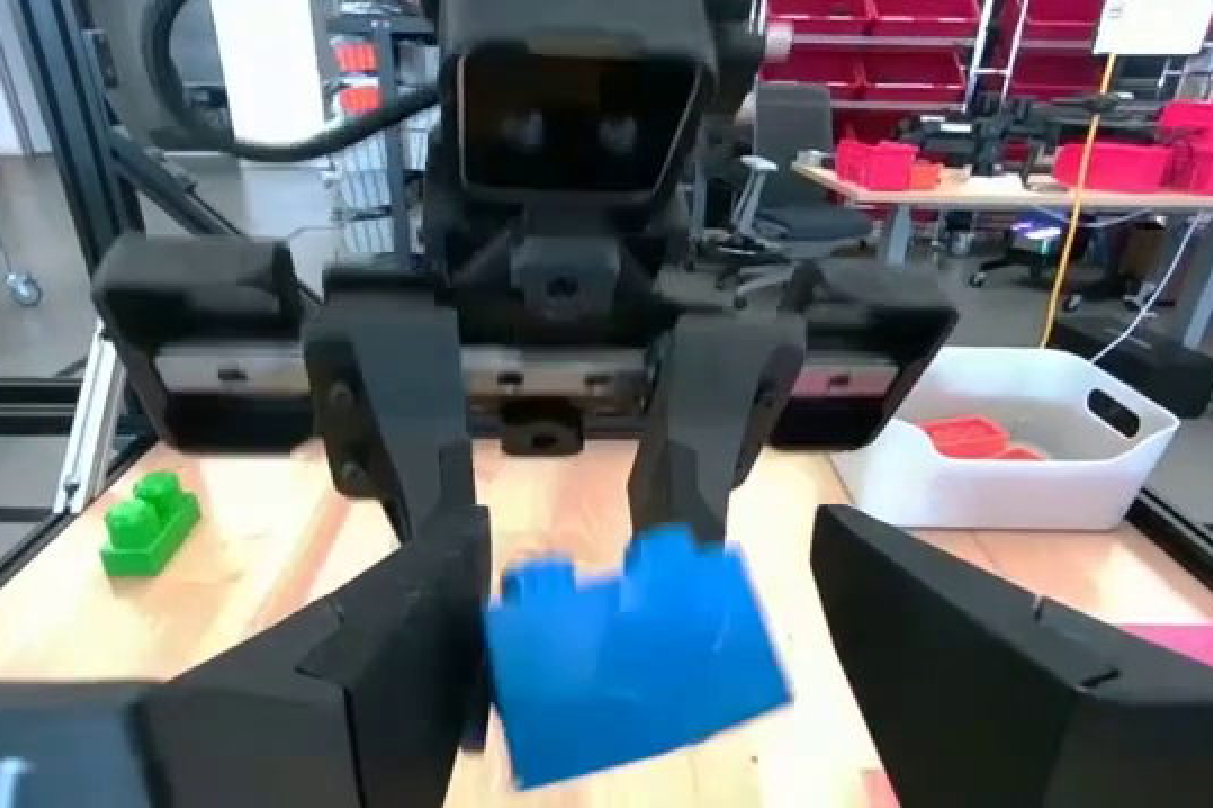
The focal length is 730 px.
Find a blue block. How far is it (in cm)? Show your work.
Location: (631, 656)
Opposite edges: (493, 684), (759, 616)
Size in the image = √((759 - 493)² + (684 - 616)²) = 275 px
Real size ≈ 3.0 cm
Distance = focal length × real size / size in the image = 730 × 3.0 / 275 = 8.0 cm
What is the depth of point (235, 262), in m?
0.147
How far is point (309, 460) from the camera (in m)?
0.545
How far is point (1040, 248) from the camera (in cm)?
342.4
